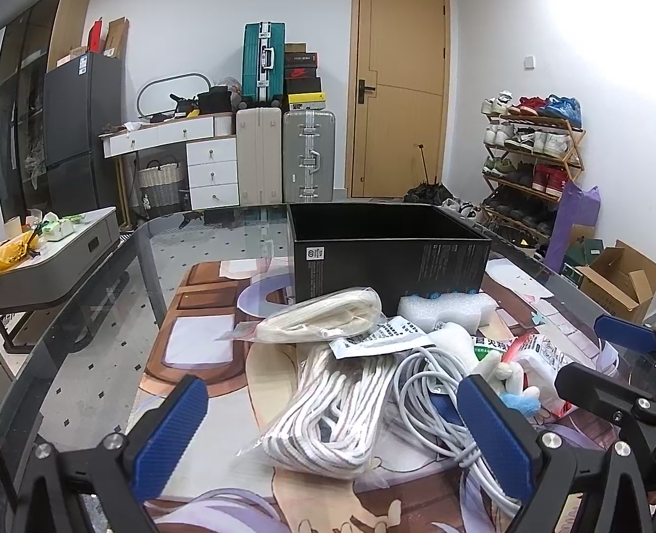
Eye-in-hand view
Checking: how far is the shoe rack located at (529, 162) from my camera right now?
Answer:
144.8 cm
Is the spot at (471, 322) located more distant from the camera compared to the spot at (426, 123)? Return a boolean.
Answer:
false
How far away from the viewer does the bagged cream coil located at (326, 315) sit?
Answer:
18.8 cm
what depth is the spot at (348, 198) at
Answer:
258.5 cm
